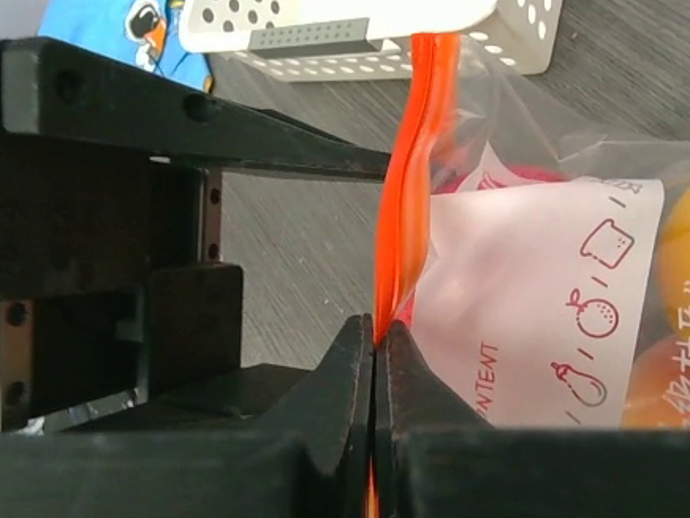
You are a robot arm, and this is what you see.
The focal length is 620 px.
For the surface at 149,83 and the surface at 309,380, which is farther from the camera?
the surface at 149,83

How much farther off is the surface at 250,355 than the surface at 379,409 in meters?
roughly 0.315 meters

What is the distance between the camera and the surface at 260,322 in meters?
roughly 0.406 meters

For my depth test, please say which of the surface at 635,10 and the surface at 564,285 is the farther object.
the surface at 635,10

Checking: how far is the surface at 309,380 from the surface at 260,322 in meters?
roughly 0.308 meters

